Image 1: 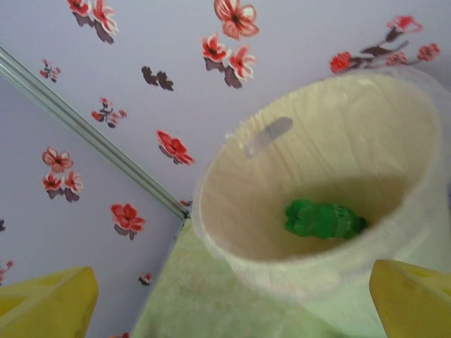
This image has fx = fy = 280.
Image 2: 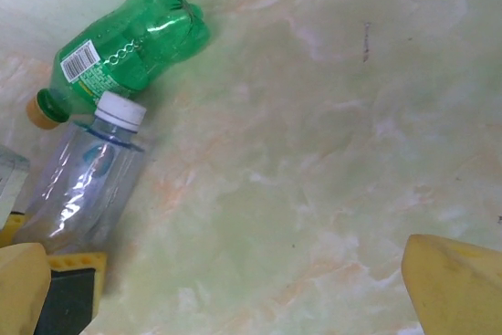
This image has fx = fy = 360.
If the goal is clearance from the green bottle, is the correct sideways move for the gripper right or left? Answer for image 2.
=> Right
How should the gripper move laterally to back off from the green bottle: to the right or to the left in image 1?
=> Left
